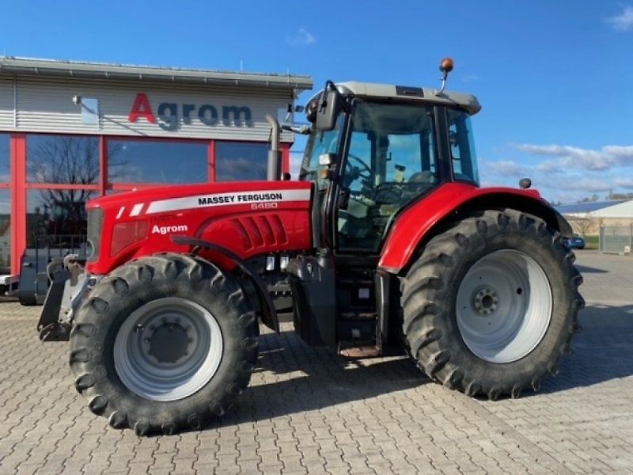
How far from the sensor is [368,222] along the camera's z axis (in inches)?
184

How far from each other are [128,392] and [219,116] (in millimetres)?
7670

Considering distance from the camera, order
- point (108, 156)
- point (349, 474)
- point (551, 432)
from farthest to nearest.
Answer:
point (108, 156) → point (551, 432) → point (349, 474)

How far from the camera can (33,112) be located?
9945 millimetres

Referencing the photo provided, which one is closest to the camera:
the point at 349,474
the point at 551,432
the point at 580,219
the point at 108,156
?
the point at 349,474

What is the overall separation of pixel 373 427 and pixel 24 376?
3336mm

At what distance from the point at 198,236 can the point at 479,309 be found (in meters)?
2.41

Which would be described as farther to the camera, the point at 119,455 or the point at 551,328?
the point at 551,328

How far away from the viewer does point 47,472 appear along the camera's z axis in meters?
3.13

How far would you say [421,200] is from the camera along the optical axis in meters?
4.65

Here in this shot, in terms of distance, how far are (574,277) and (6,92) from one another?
9.90 m

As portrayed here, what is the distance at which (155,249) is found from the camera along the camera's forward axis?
4152 millimetres

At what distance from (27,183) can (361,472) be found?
9.07 meters

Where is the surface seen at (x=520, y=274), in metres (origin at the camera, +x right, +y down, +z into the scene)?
(1.74, 0.31, 4.64)

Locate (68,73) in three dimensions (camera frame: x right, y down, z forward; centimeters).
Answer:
(-442, -292, 969)

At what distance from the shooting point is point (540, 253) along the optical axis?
4.45 meters

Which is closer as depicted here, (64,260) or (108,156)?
(64,260)

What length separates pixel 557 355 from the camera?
443 cm

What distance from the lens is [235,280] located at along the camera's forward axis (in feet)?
12.9

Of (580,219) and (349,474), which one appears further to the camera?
(580,219)

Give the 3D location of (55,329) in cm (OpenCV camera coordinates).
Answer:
(-212, 75, 443)

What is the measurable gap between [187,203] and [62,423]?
1.81 m

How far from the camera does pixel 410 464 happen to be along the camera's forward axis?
3.25m
